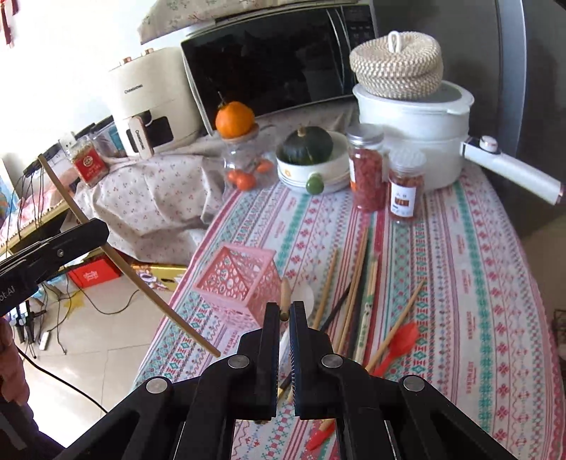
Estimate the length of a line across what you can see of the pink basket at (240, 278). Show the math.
True size ≈ 9.6 cm
Edge pixels: (220, 312), (267, 249)
Apparent size = √((267 - 220)² + (312 - 249)²) = 79 px
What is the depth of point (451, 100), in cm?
33.5
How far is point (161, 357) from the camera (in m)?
0.327
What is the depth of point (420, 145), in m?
0.376
